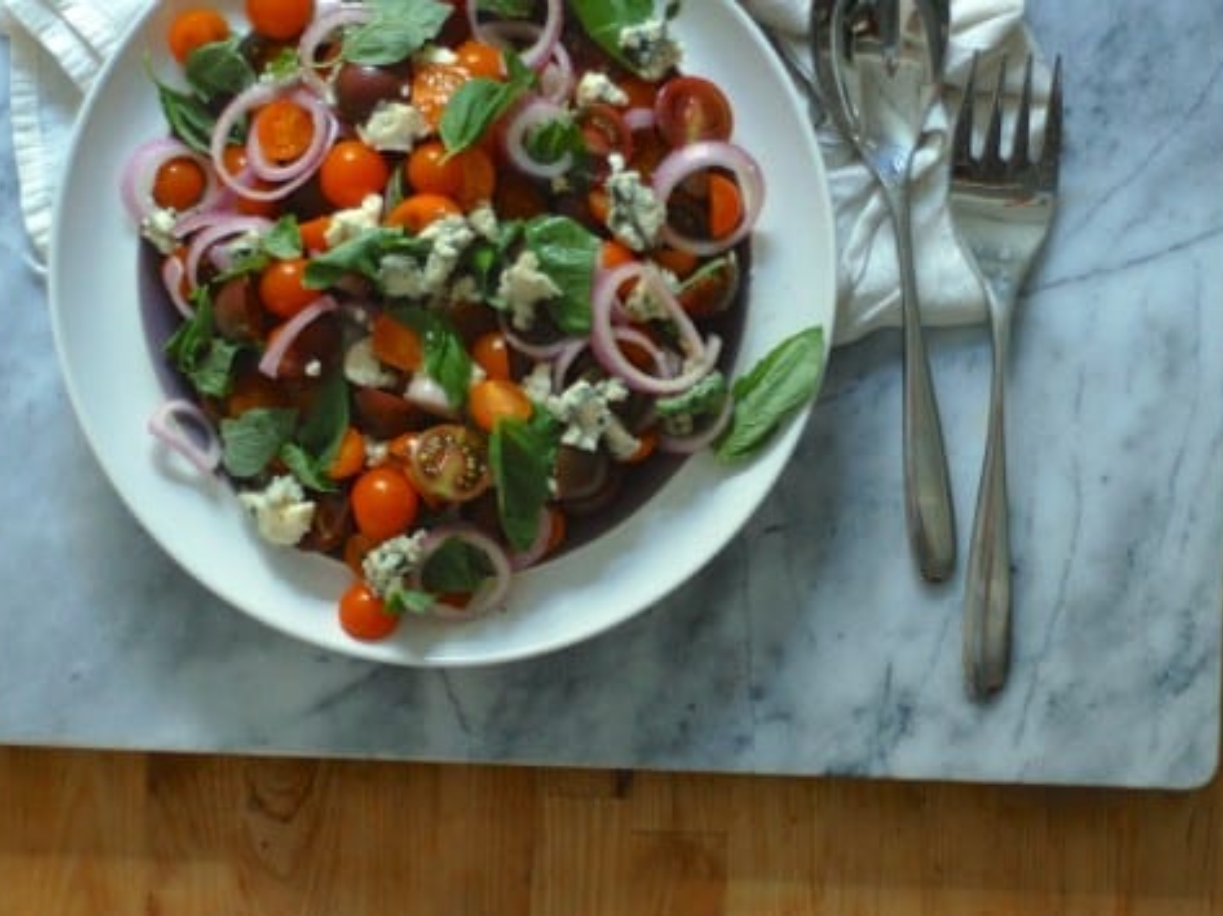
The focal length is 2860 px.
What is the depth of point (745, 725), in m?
1.000
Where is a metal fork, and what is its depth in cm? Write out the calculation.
Position in the image: (1001, 267)
Edges: (986, 692), (1007, 71)
Apparent size = √((1007 - 986)² + (692 - 71)²) = 621 px
Real size ≈ 21.5 cm
Distance from the camera = focal length × real size / apparent size = 2860 × 21.5 / 621 = 99.0 cm
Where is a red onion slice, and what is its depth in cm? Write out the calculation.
Position in the image: (678, 319)
Edges: (598, 278), (691, 384)
Apparent size = √((691 - 598)² + (384 - 278)²) = 141 px
Real size ≈ 4.6 cm
Distance from the camera = focal length × real size / apparent size = 2860 × 4.6 / 141 = 93.3 cm
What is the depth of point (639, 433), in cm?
95.0
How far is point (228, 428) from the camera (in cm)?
94.9
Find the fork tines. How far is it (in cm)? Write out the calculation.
Position in the image: (1022, 130)
Edges: (978, 177), (1058, 58)
Apparent size = √((1058 - 978)² + (177 - 58)²) = 143 px
Real size ≈ 5.0 cm
Distance from the camera = focal length × real size / apparent size = 2860 × 5.0 / 143 = 100.0 cm
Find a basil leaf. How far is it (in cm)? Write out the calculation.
Position in the image: (774, 394)
Edges: (722, 459), (818, 329)
Apparent size = √((818 - 722)² + (459 - 329)²) = 162 px
Real size ≈ 5.3 cm
Distance from the camera = focal length × real size / apparent size = 2860 × 5.3 / 162 = 93.6 cm
